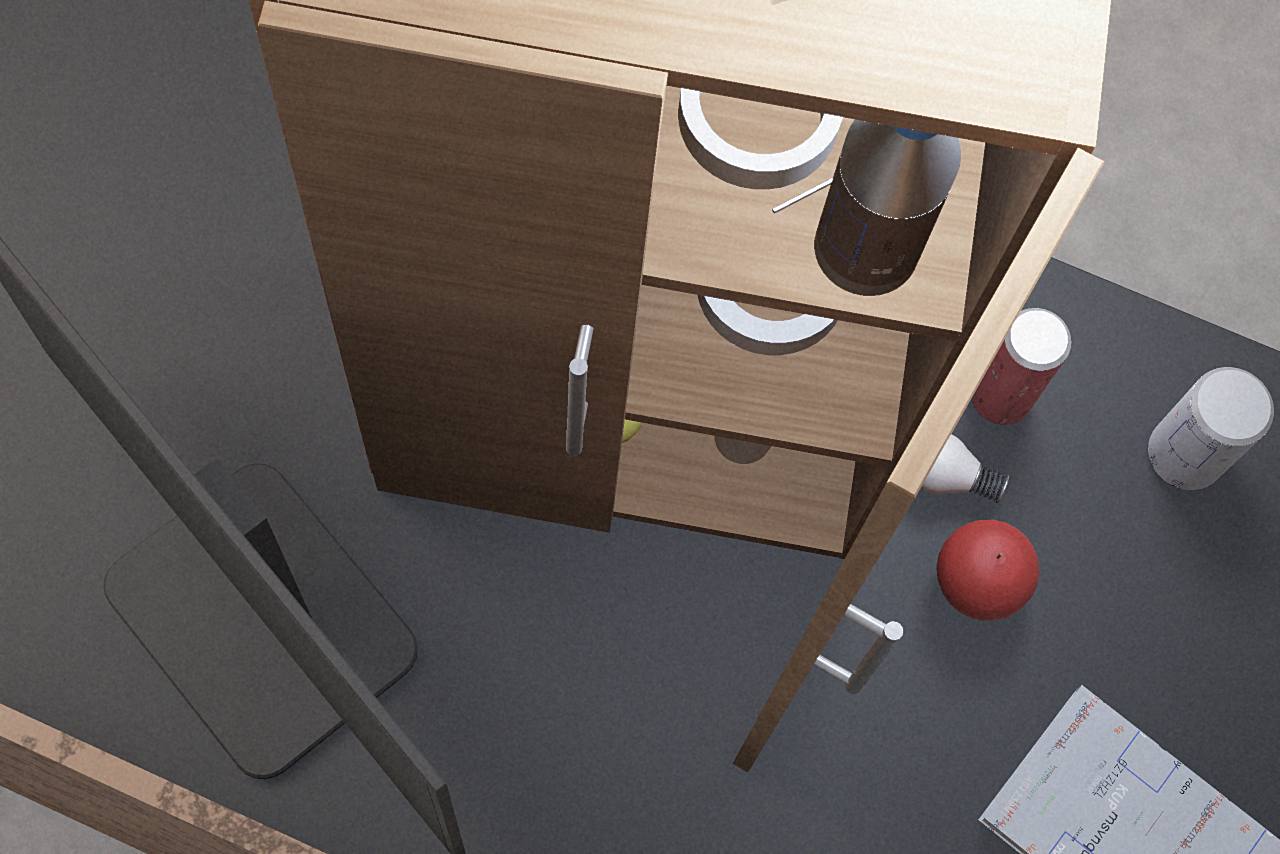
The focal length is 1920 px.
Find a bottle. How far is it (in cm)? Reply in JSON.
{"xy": [883, 205], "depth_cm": 102.0}
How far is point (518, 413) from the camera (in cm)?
134.2
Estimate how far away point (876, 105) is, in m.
0.91
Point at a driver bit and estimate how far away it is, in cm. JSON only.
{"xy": [802, 196], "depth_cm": 114.5}
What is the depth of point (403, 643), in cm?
152.5
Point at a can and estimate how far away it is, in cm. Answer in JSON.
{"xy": [1022, 366], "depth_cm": 150.3}
